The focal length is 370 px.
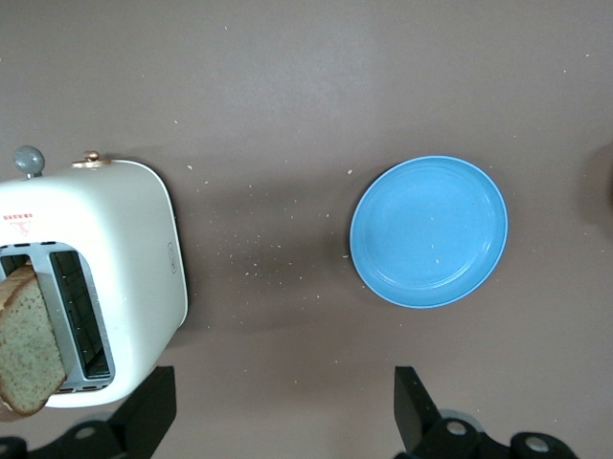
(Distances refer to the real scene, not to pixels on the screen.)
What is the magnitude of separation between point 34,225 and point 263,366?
0.35 metres

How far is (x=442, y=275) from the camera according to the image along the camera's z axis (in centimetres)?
49.4

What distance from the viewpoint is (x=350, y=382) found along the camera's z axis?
547mm

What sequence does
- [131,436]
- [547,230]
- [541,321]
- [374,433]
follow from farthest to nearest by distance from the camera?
[374,433], [541,321], [547,230], [131,436]

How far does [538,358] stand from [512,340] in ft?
0.17

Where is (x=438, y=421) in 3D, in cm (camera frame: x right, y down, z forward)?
(3.9, 5.7, 11.1)

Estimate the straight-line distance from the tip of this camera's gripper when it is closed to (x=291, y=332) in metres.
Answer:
0.37

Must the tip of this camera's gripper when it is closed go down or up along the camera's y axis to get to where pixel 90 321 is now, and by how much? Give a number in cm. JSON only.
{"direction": "down", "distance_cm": 2.4}

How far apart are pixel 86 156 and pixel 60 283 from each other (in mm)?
182

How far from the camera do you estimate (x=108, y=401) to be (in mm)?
356

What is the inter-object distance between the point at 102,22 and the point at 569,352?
749 mm

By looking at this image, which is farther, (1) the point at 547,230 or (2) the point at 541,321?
(2) the point at 541,321

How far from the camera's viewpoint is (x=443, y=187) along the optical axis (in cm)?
46.3

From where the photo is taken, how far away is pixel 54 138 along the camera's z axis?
17.43 inches

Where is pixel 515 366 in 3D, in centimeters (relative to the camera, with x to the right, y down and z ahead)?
(30.6, 19.8, 54.5)

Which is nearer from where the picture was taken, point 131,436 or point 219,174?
point 131,436

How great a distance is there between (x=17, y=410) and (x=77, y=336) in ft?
0.24

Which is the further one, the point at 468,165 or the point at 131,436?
the point at 468,165

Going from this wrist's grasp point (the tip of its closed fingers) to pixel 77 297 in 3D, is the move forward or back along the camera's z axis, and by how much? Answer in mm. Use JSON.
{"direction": "forward", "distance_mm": 181}

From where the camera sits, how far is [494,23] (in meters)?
0.42

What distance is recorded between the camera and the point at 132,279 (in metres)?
0.35

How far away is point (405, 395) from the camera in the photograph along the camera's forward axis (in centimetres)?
13.0

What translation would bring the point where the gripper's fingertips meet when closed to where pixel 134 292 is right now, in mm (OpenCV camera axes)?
(-158, -6, 192)

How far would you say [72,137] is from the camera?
44.3 cm

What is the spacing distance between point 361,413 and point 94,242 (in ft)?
1.47

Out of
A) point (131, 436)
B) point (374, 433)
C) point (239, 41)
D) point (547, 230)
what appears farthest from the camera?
point (374, 433)

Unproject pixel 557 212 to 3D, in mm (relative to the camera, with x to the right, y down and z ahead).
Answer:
(326, -27, 483)
